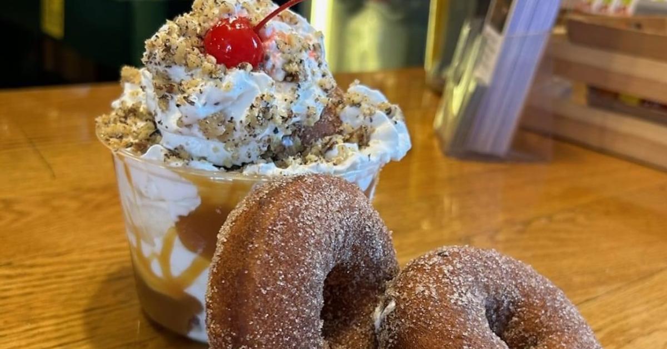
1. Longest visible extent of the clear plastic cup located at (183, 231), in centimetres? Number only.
11.0
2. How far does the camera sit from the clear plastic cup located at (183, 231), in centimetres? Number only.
40.9
